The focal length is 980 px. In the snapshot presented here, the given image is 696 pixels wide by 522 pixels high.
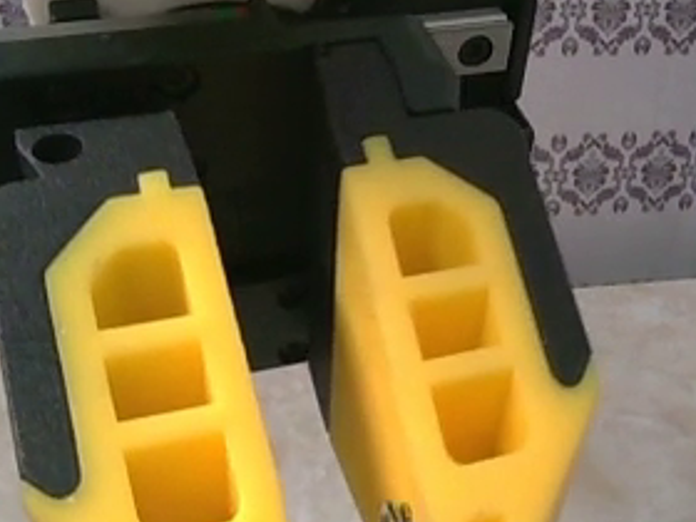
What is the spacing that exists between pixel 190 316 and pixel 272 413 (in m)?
0.488

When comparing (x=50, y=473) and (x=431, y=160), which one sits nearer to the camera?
(x=50, y=473)

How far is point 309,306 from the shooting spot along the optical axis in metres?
0.167

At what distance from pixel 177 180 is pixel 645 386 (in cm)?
55.0

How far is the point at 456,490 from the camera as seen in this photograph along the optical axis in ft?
0.358

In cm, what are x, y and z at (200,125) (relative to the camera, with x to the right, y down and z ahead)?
(-2.1, -1.9, 14.1)

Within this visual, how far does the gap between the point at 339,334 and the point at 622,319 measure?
1.957 ft

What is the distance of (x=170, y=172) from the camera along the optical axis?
125 millimetres

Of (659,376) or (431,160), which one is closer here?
(431,160)

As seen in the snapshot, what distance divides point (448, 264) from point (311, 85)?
0.109ft

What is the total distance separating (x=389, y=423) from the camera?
0.389 ft

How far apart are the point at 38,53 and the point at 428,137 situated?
2.13 inches

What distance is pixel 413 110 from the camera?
0.133m

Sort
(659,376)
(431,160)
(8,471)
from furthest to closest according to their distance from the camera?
(659,376)
(8,471)
(431,160)

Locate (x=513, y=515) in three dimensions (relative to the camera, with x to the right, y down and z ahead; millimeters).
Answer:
(19, 28, 109)

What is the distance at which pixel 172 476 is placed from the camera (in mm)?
110

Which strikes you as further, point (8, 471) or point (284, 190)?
point (8, 471)

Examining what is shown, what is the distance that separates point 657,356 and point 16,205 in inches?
23.47

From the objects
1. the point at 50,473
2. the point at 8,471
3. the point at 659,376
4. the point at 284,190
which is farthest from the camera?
the point at 659,376

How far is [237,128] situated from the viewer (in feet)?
0.469

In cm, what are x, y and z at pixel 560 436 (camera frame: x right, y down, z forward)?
(2.5, 2.1, 11.4)

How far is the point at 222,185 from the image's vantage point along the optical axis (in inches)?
5.87

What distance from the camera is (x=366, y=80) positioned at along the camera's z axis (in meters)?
0.136
